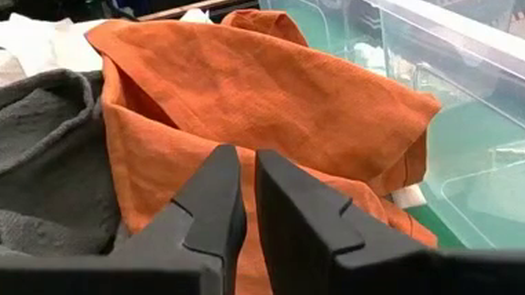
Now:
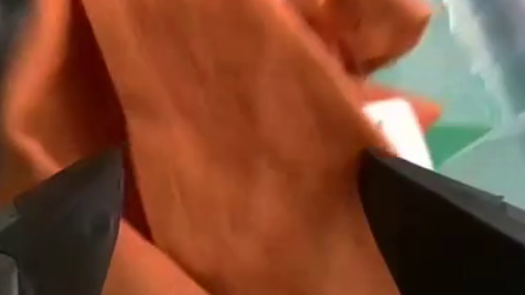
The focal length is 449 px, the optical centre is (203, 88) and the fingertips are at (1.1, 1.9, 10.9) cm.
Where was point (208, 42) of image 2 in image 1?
[178, 54]
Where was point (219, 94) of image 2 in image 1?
[192, 68]
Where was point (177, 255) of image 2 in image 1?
[206, 136]
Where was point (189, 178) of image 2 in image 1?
[194, 105]
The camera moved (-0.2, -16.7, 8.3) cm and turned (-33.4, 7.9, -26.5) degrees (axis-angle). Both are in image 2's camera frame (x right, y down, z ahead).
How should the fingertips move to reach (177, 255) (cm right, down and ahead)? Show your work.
In image 1: (206, 136)
Lens distortion: small
With the camera's turn undone = (206, 136) rotated by (33.4, -7.9, 26.5) degrees = (183, -155)
Disparity in y = -155 − 255 = -410 px
Pixels from centre = -155 − 88 = -243 px
Depth = (focal length × move down − pixels from centre × move ahead) ÷ disparity = (449 × (-16.7) − (-243) × 8.3) ÷ (-410) = (-7498.3 − (-2016.9)) ÷ (-410) = -5481.4 ÷ (-410) = 13.4 cm
Right of the camera = (x − centre x) × depth ÷ focal length = (177 − 203) × 13.4 ÷ 449 = -0.8 cm
Down from the camera = (y − centre y) × depth ÷ focal length = (255 − 88) × 13.4 ÷ 449 = 5.0 cm
Offset = (right, down, depth) − fingertips = (-0.8, 5.0, 13.4) − (1.1, 1.9, 10.9) = (-1.9, 3.1, 2.5) cm
Between the fingers? no
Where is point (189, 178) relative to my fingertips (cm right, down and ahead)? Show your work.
In image 1: (194, 105)
Lens distortion: small
With the camera's turn undone = (194, 105) rotated by (33.4, -7.9, 26.5) degrees = (186, -199)
Disparity in y = -199 − 178 = -377 px
Pixels from centre = -199 − 88 = -287 px
Depth = (focal length × move down − pixels from centre × move ahead) ÷ disparity = (449 × (-16.7) − (-287) × 8.3) ÷ (-377) = (-7498.3 − (-2382.1)) ÷ (-377) = -5116.2 ÷ (-377) = 13.6 cm
Right of the camera = (x − centre x) × depth ÷ focal length = (189 − 203) × 13.6 ÷ 449 = -0.4 cm
Down from the camera = (y − centre y) × depth ÷ focal length = (178 − 88) × 13.6 ÷ 449 = 2.7 cm
Offset = (right, down, depth) − fingertips = (-0.4, 2.7, 13.6) − (1.1, 1.9, 10.9) = (-1.5, 0.8, 2.7) cm
Between the fingers? no
